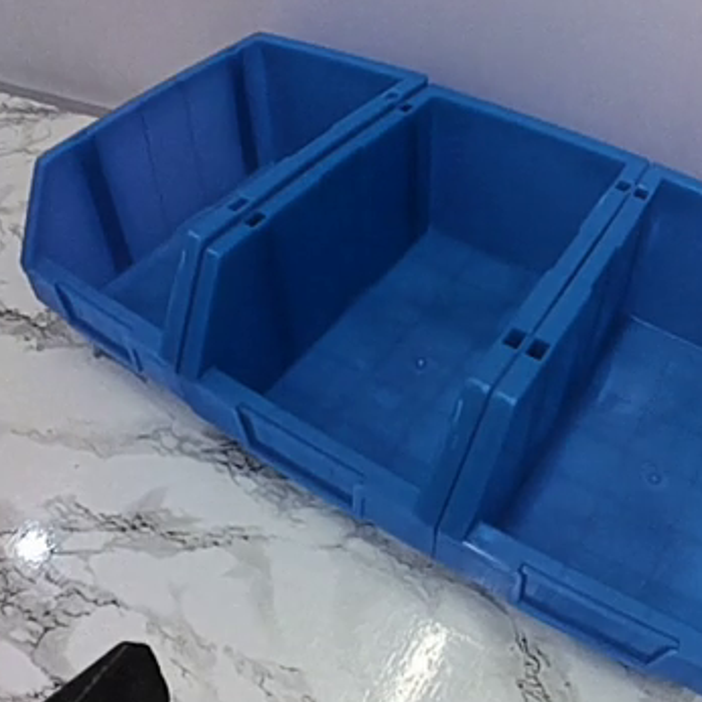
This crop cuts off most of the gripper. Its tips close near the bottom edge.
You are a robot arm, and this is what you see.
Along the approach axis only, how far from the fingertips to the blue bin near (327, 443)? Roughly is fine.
20 cm
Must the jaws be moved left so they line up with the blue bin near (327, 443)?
yes
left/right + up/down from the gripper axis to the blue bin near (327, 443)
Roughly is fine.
left by 6 cm; down by 9 cm
